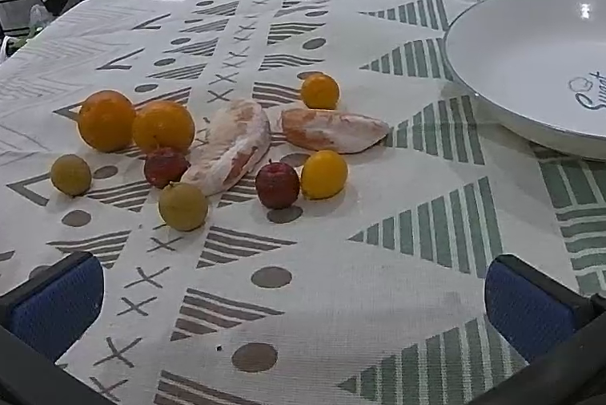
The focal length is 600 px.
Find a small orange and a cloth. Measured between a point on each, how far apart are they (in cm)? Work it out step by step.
Small orange: pixel (106, 115), depth ~ 37.8 cm
Cloth: pixel (347, 310), depth ~ 24.7 cm
Difference in the image plane ~ 16.7 cm
Depth difference = 37.8 - 24.7 = 13.1 cm
Straight-line distance = sqrt(difference in the image plane**2 + depth difference**2) = sqrt(16.7**2 + 13.1**2) = 21.2 cm
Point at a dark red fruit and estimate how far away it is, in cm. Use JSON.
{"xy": [275, 180], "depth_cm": 31.1}
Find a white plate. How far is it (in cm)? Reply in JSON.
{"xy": [600, 71], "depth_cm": 36.4}
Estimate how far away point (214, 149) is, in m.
0.348
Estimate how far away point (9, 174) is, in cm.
38.4
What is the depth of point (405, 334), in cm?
22.9
